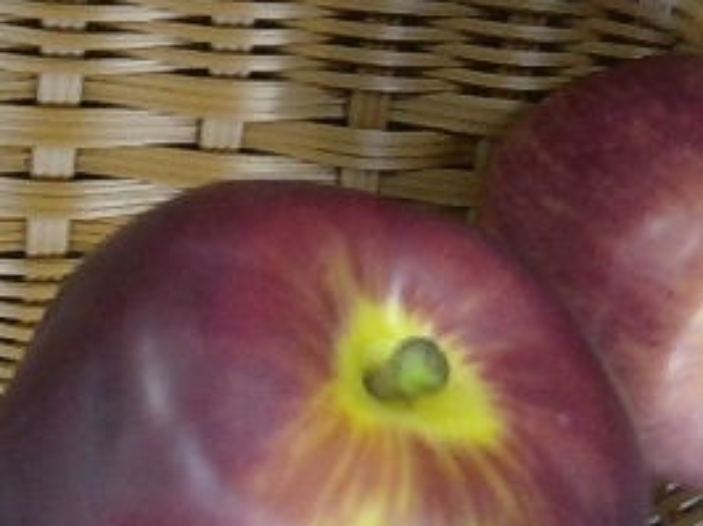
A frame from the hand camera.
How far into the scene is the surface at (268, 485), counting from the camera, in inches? 5.2in
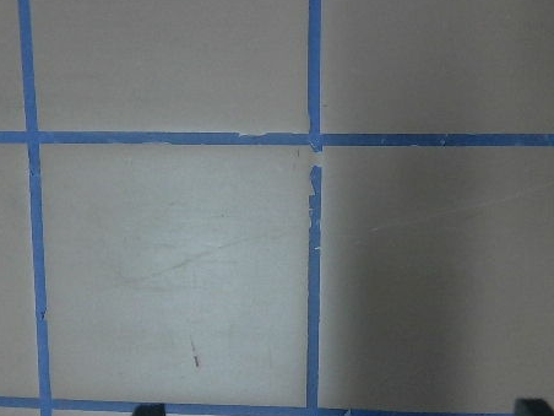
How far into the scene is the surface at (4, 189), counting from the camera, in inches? 19.5in
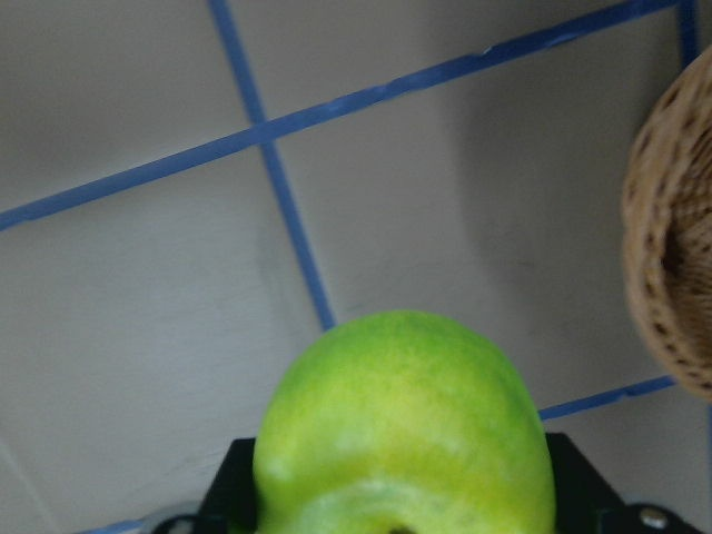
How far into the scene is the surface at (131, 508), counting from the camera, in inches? 15.0in
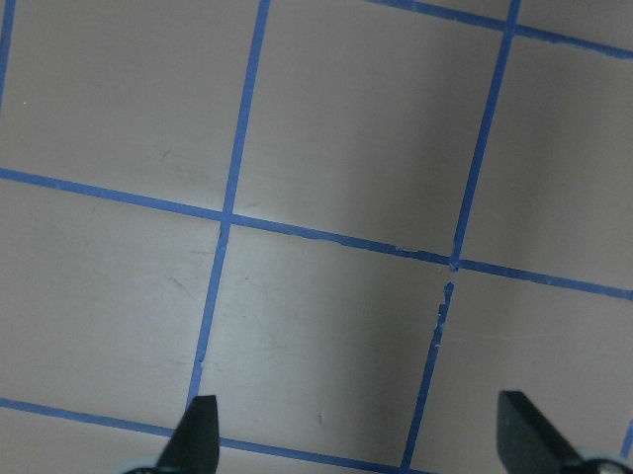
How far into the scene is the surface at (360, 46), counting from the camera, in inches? 17.6in
